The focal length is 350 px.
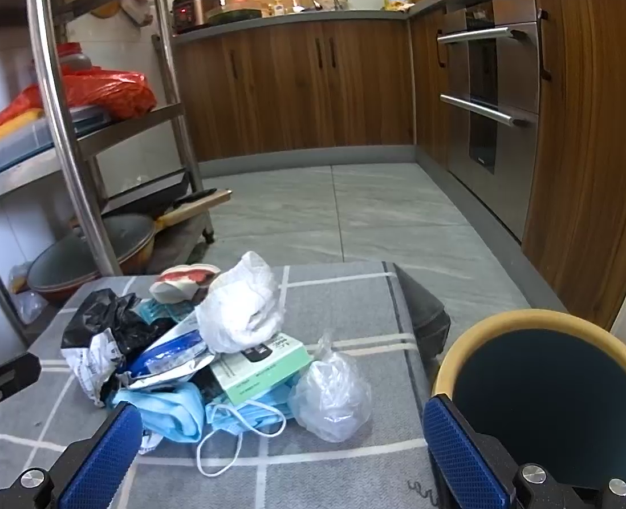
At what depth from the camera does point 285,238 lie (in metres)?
1.086

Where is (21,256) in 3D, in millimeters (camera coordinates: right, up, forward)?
(-721, 26, 658)

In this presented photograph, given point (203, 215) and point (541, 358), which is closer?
point (541, 358)

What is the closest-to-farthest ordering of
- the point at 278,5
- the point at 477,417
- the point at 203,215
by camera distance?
1. the point at 477,417
2. the point at 203,215
3. the point at 278,5

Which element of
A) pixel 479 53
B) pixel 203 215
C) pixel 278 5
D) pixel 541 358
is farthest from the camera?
pixel 278 5

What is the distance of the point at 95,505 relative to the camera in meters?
0.058

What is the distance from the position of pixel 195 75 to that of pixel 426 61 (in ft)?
3.460

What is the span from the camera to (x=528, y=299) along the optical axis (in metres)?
0.721

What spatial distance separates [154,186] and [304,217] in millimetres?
509

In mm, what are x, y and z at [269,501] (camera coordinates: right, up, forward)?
(-29, -177, 207)

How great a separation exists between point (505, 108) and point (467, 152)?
1.030 ft

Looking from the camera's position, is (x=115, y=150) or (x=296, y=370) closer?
(x=296, y=370)

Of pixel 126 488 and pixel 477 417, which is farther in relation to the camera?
pixel 477 417

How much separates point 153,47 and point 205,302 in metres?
1.682

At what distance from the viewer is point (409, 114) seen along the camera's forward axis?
1592 mm

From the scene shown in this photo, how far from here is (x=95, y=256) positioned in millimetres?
497

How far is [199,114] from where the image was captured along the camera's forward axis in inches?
63.34

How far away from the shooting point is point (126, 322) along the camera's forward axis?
0.298 m

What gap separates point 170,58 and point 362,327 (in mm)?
891

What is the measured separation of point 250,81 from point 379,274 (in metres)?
1.426

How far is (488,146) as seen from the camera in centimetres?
87.1

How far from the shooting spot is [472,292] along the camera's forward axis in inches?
30.57

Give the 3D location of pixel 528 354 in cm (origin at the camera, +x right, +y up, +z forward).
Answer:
(23.5, -9.7, 31.8)
